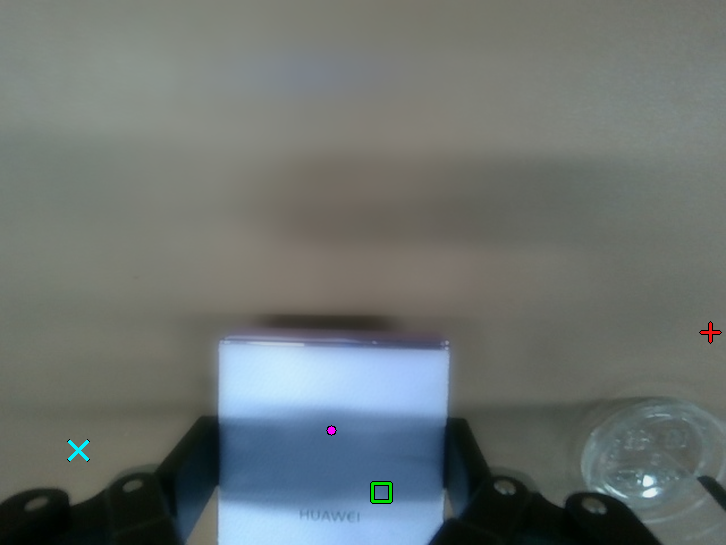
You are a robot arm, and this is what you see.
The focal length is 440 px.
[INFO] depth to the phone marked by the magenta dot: 141 mm
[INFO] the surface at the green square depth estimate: 141 mm
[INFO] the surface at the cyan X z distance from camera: 183 mm
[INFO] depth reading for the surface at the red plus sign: 179 mm
